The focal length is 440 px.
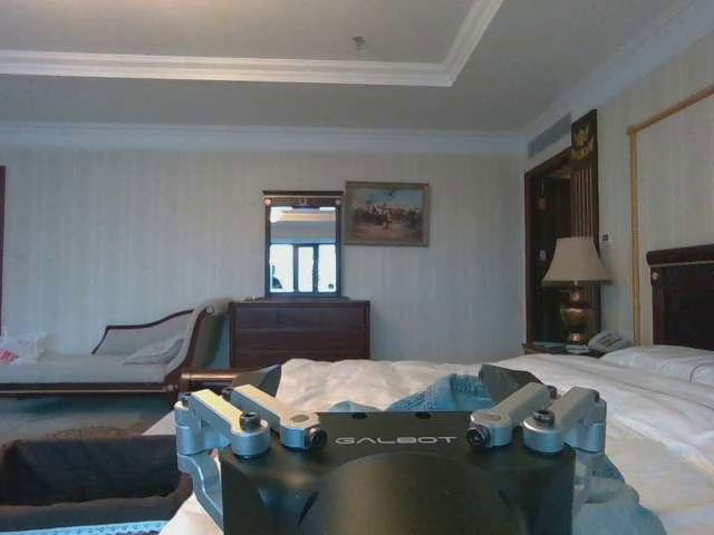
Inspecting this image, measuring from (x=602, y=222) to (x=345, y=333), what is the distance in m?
2.109

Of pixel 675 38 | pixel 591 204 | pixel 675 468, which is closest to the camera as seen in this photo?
pixel 675 468

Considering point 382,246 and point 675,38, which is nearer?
point 675,38

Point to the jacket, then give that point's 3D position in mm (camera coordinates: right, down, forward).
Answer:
(442, 394), at (145, 210, 758)

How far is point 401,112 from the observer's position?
3.803 meters

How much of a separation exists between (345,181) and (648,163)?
8.076ft

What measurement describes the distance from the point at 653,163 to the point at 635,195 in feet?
0.727

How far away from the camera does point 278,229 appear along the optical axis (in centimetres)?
411.3

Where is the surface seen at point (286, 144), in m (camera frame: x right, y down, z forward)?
(-0.683, -1.218, 4.176)

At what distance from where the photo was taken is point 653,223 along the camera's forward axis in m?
2.583

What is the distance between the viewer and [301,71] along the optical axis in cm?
319.1

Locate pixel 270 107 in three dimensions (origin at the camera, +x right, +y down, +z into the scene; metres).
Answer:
(-0.735, -1.387, 3.687)

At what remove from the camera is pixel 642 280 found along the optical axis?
8.777ft

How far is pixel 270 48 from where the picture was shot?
9.851ft

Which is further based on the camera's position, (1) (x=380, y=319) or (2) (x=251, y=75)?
(1) (x=380, y=319)

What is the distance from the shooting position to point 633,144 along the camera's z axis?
2754mm

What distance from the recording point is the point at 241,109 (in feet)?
12.249

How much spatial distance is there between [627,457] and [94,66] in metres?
3.756
